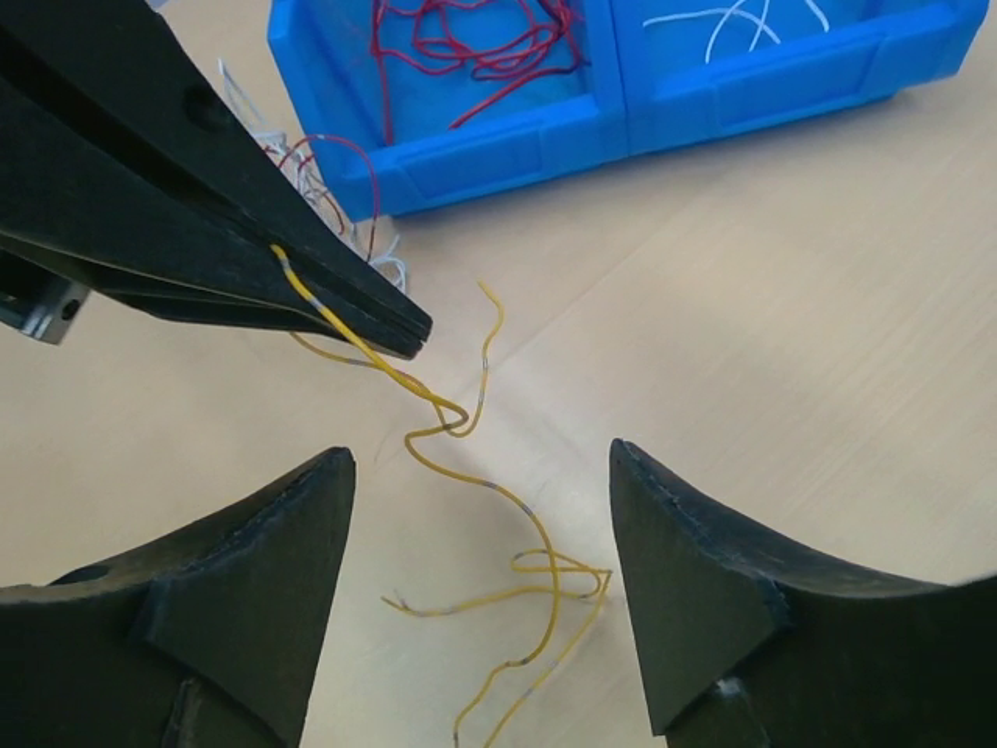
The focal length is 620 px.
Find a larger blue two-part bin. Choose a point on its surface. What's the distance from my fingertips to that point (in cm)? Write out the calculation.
Where the fingertips would meet: at (479, 458), depth ≈ 14.9 cm
Larger blue two-part bin: at (880, 47), depth ≈ 26.4 cm
Forward = object depth - fingertip depth = 26.4 - 14.9 = 11.5 cm
Right of the fingertips ≈ 17.0 cm
Down from the fingertips ≈ -16.3 cm
Straight-line distance = sqrt(forward^2 + right^2 + down^2) = sqrt(11.5^2 + 17.0^2 + (-16.3)^2) = 26.2 cm
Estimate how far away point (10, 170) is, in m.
0.096
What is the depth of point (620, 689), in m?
0.230
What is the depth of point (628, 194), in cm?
32.7
